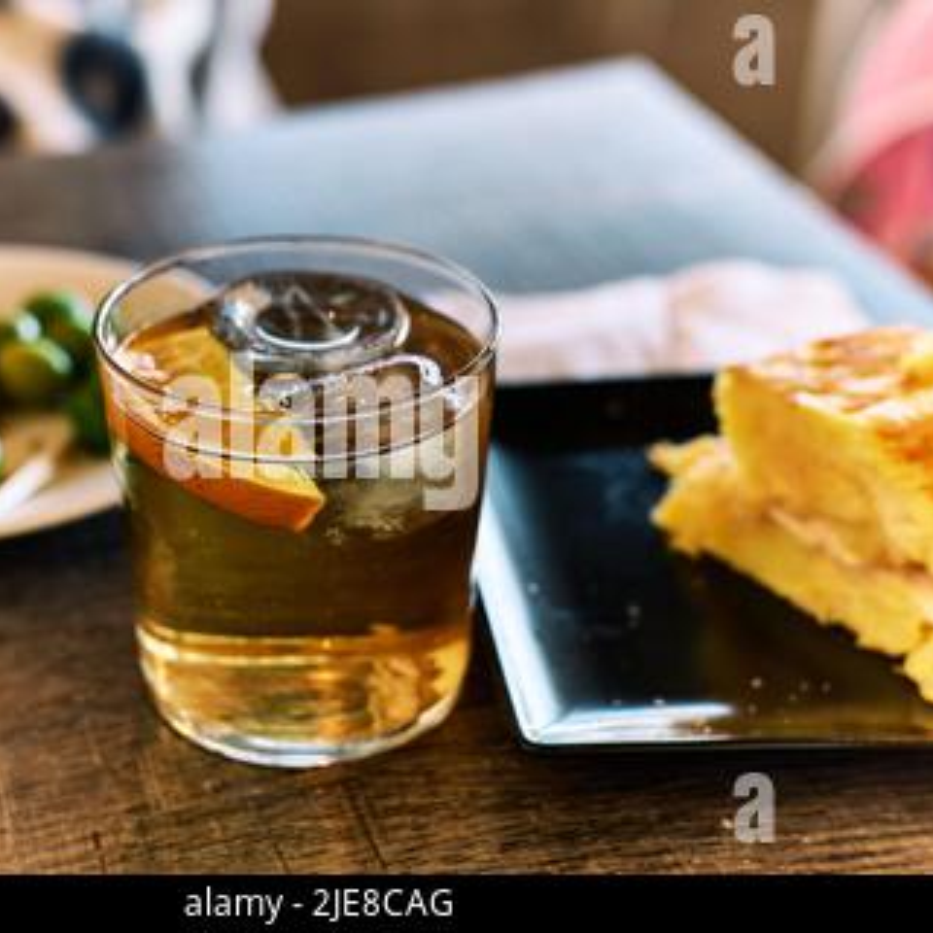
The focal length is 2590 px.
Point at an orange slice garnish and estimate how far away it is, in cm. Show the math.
Pixel: (205, 467)
Endpoints: (126, 348), (310, 523)
Size in pixels = √((310 - 126)² + (523 - 348)²) = 254 px
Actual size ≈ 4.9 cm
Distance from the camera = focal length · actual size / size in pixels = 2590 · 4.9 / 254 = 50.0 cm
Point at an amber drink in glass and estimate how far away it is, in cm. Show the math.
Pixel: (301, 491)
Endpoints: (295, 240), (307, 765)
Size in pixels = √((307 - 295)² + (765 - 240)²) = 525 px
Actual size ≈ 10.5 cm
Distance from the camera = focal length · actual size / size in pixels = 2590 · 10.5 / 525 = 51.8 cm
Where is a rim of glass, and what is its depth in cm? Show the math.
Pixel: (293, 243)
Endpoints: (94, 316), (497, 304)
Size in pixels = √((497 - 94)² + (316 - 304)²) = 403 px
Actual size ≈ 8.3 cm
Distance from the camera = focal length · actual size / size in pixels = 2590 · 8.3 / 403 = 53.3 cm
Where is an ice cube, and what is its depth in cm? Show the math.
Pixel: (310, 322)
Endpoints: (214, 319), (409, 325)
Size in pixels = √((409 - 214)² + (325 - 319)²) = 195 px
Actual size ≈ 4.0 cm
Distance from the camera = focal length · actual size / size in pixels = 2590 · 4.0 / 195 = 53.1 cm
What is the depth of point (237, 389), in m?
0.509
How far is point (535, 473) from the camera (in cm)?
61.5
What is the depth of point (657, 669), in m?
0.542
